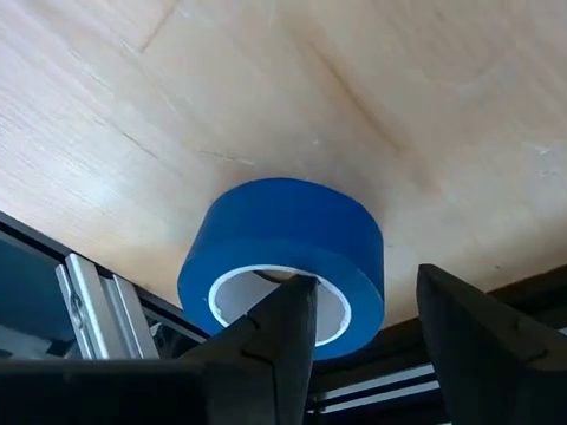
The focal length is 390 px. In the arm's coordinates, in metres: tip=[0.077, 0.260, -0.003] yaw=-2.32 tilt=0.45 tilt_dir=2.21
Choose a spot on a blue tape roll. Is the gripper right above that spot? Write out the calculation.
Blue tape roll: pixel (286, 241)
Going straight down, the gripper lands at: (365, 282)
Gap right in the image ≈ -0.019 m
Gap up in the image ≈ 0.025 m
Image right, in the arm's axes = (cos(yaw), sin(yaw)) = (cos(-2.32), sin(-2.32)) = (-0.681, -0.732)
Image up, in the arm's axes = (-sin(yaw), cos(yaw)) = (0.732, -0.681)
Move = gap right × image right + gap up × image up = -0.019 × (-0.681, -0.732) + 0.025 × (0.732, -0.681) = (0.031, -0.003) m
New position = tip + move = (0.077, 0.260) + (0.031, -0.003) = (0.108, 0.257) m
Distance to move = √(0.031² + (-0.003)²) = 0.031 m
Lined up (within 0.02 m)? 0.031 ≥ 0.02, so no
